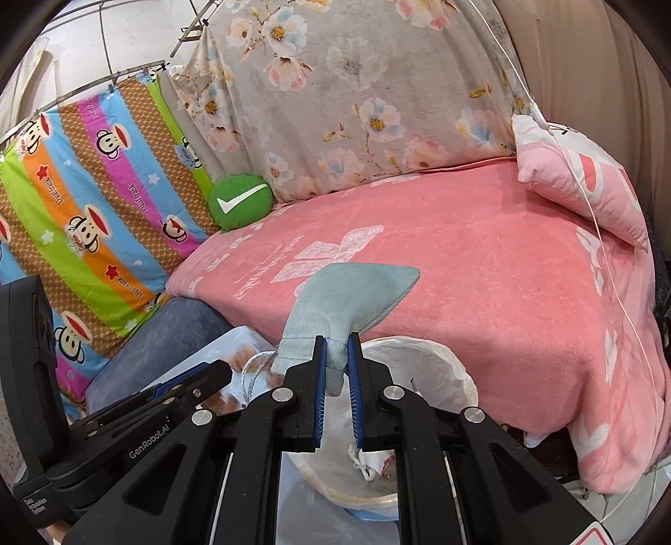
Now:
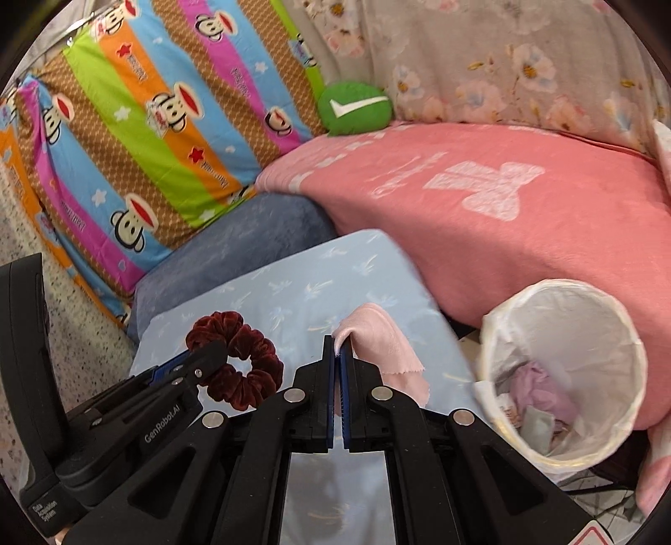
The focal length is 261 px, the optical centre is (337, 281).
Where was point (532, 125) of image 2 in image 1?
[393, 174]
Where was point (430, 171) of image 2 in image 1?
[283, 261]
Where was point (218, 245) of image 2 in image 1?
[141, 353]
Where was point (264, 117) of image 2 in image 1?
[162, 227]
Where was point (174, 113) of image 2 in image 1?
[88, 235]
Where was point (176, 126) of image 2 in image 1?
[91, 247]
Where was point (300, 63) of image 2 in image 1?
[186, 167]
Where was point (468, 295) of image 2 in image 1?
hidden
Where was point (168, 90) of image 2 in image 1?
[80, 213]
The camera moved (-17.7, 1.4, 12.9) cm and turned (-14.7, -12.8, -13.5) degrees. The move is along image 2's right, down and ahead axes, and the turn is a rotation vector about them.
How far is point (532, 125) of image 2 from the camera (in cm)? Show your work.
In image 1: (393, 174)
Lens distortion: too large to triangulate
Depth ≈ 59.9 cm
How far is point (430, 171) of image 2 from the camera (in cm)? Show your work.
In image 1: (283, 261)
Lens distortion: too large to triangulate
Depth ≈ 55.6 cm
